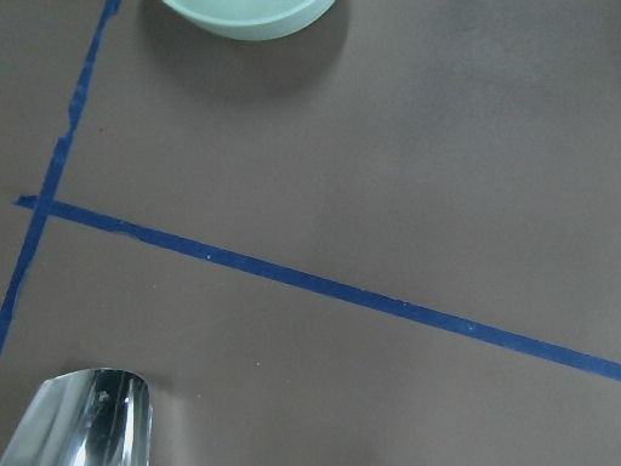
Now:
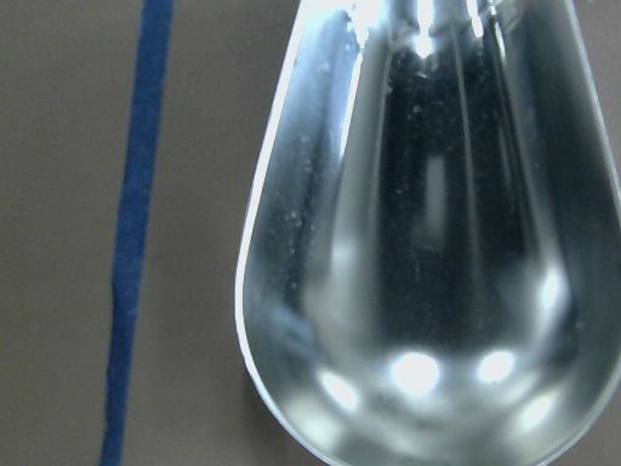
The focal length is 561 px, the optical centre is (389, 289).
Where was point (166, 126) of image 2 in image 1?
out of view
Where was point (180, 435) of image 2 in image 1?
out of view
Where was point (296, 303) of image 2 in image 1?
out of view
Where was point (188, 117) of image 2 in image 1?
out of view
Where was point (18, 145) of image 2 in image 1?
out of view
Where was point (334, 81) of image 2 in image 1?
[51, 428]
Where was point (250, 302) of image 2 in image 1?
out of view
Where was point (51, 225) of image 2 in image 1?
out of view
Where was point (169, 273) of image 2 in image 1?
out of view
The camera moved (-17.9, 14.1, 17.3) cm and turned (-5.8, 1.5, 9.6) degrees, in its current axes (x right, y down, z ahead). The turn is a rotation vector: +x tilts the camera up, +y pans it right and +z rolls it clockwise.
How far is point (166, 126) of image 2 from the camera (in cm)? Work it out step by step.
Same point in image 1: out of view, so can't triangulate
Depth ≈ 18.0 cm
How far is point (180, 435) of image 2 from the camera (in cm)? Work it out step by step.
Same point in image 1: out of view, so can't triangulate
Depth ≈ 18.4 cm
